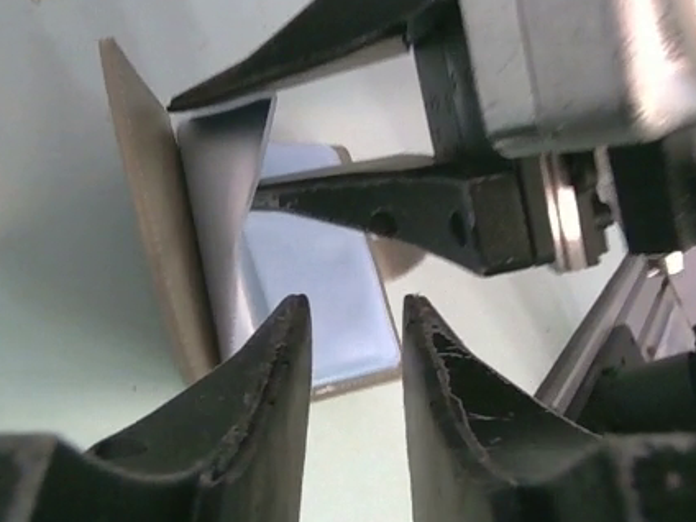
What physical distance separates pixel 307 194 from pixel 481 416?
12.1 cm

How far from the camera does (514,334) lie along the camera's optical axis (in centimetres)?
41.9

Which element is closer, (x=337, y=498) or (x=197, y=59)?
(x=337, y=498)

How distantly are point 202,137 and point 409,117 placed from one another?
0.712 feet

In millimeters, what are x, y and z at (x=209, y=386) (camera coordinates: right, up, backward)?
(-19, -17, -96)

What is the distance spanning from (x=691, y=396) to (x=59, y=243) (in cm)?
36.6

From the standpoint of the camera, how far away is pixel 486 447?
73 millimetres

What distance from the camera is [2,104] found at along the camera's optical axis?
0.693 ft

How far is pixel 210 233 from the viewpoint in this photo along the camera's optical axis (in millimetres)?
216

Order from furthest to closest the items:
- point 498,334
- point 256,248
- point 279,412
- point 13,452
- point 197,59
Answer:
point 498,334, point 197,59, point 256,248, point 279,412, point 13,452

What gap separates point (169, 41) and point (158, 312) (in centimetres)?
11.5

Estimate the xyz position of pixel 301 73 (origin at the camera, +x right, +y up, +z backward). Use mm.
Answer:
(-12, 49, -183)

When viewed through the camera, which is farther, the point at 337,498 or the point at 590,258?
the point at 337,498

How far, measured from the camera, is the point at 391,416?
0.991 ft

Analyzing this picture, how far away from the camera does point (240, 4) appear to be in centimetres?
32.5

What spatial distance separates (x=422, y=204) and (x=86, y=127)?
0.127 metres

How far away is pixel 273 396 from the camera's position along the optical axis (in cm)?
9.3

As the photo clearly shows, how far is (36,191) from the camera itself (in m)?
0.210

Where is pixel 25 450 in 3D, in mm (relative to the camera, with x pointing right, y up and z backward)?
(-15, -9, -34)

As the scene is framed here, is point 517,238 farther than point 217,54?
No

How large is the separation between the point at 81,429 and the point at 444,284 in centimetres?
22.2

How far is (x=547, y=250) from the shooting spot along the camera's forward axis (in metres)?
0.152

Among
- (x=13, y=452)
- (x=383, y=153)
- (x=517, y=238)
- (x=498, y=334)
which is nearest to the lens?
(x=13, y=452)
